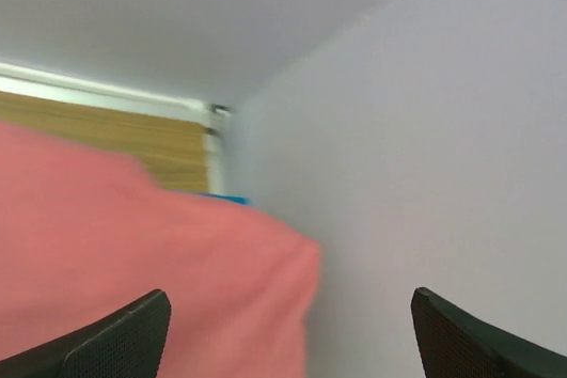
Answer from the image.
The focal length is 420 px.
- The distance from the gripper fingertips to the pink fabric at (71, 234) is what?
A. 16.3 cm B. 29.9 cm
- A
